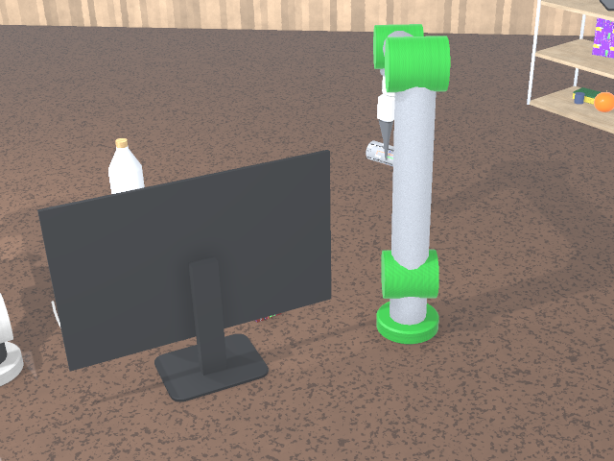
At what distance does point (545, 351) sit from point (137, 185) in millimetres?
1109

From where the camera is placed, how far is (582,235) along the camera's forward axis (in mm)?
2337

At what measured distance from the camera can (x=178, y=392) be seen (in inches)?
69.87

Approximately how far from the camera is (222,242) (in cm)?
172.8

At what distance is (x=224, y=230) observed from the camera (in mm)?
1719

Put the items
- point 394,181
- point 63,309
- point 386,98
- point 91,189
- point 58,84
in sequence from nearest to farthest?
point 63,309 < point 394,181 < point 386,98 < point 91,189 < point 58,84

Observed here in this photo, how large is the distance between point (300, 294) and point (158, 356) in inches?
13.61

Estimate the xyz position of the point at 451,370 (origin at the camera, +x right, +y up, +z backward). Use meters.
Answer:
(0.313, -0.302, -1.834)

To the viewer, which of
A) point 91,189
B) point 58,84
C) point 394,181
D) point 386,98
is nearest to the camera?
point 394,181

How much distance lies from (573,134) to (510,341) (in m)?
1.288

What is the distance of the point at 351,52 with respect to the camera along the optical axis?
3.882 m

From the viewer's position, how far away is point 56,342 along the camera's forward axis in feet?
6.424

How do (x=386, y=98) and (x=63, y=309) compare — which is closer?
(x=63, y=309)

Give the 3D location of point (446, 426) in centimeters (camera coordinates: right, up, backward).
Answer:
(27.7, -38.9, -167.8)

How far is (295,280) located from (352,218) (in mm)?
645

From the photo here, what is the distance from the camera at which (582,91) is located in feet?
10.587

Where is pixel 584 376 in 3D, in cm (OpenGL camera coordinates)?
(59.1, -31.1, -180.3)

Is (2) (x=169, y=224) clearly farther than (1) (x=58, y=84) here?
No

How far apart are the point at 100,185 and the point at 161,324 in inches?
41.80

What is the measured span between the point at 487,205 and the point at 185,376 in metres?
1.124

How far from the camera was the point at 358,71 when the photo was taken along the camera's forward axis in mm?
3636

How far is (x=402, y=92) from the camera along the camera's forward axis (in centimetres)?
169.3

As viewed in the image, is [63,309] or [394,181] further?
[394,181]
